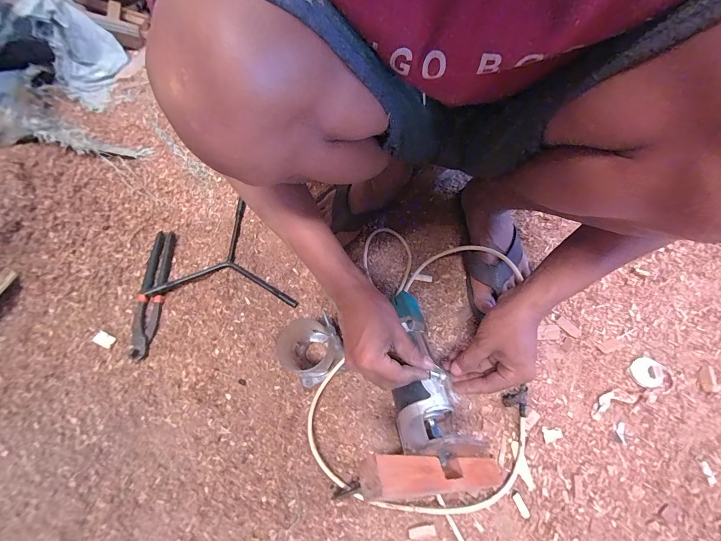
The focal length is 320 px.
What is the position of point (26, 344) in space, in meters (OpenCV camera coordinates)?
(-0.556, 0.123, 0.525)

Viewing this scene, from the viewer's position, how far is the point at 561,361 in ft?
1.63

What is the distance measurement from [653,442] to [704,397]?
0.365ft

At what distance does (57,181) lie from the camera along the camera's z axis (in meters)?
0.56

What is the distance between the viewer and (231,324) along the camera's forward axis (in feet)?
1.75

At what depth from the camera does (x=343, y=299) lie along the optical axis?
0.35 metres

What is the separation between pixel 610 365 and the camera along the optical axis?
489 millimetres

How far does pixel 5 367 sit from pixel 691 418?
1052mm

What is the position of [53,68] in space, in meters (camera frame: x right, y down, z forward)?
(-0.688, -0.451, 0.705)

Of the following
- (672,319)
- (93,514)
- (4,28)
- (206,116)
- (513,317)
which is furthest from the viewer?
(4,28)

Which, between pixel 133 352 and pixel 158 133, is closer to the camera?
pixel 133 352

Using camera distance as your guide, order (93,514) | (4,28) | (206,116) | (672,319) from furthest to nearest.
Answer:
1. (4,28)
2. (672,319)
3. (93,514)
4. (206,116)

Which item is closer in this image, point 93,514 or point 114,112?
point 93,514

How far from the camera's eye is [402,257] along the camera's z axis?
561 mm

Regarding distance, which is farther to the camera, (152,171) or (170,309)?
(152,171)

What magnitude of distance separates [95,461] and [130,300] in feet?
0.80

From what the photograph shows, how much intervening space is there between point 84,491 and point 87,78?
0.85m

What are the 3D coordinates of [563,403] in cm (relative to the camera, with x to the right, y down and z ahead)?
(30.4, 19.9, 47.2)

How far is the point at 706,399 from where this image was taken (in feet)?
1.54

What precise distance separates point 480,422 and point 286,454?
287 mm

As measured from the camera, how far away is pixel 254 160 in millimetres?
199

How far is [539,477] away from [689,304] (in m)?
0.38

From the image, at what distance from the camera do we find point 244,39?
0.15m
